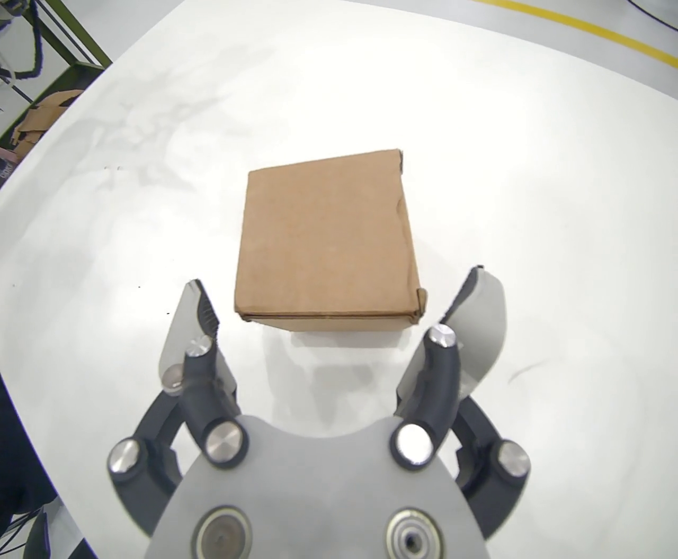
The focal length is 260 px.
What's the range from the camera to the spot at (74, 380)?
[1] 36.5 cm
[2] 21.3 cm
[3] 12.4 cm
[2] 21.3 cm

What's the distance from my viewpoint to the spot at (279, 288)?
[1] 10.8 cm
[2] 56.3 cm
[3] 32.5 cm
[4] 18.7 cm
[1] 10.8 cm

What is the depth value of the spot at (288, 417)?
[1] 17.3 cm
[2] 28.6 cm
[1] 17.3 cm

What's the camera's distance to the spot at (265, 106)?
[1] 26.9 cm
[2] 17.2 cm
[1] 26.9 cm

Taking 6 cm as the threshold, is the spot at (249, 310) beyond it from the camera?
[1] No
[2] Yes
[2] Yes

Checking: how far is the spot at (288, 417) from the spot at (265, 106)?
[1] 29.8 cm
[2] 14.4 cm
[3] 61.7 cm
[1] 29.8 cm

